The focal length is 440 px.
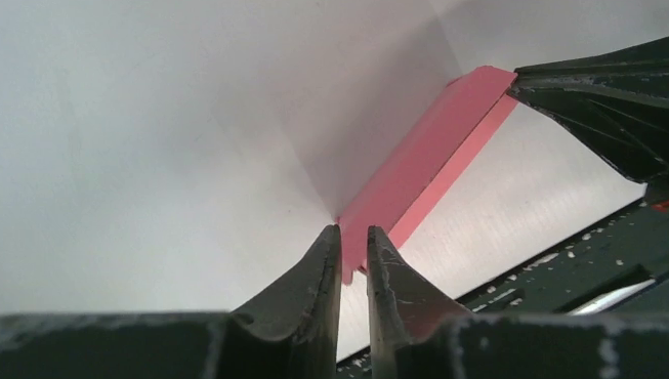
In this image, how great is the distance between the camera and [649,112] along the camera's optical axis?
179 mm

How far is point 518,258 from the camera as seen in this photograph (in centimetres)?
31.9

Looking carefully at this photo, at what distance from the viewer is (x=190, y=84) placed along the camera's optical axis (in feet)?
0.995

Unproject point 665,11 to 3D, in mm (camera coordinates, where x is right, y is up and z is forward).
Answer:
(235, 127, 296)

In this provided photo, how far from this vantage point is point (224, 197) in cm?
31.3

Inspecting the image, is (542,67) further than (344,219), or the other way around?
(344,219)

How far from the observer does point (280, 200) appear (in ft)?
1.029

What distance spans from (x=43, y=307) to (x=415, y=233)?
0.888ft

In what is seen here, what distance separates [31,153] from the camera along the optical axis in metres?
0.309

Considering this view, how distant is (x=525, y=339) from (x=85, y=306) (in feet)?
1.168

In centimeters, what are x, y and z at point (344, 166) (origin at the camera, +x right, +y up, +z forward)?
(0.8, 1.6, 31.1)

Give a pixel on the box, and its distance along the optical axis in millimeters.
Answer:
(423, 162), 227 millimeters

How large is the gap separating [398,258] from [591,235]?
26.9cm

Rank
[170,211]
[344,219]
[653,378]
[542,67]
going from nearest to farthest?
[653,378]
[542,67]
[344,219]
[170,211]

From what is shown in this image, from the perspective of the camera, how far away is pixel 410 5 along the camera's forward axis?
0.297 m

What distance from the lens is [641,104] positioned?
0.582 feet

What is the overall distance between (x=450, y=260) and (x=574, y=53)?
6.77 inches

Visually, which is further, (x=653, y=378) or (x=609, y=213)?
(x=609, y=213)
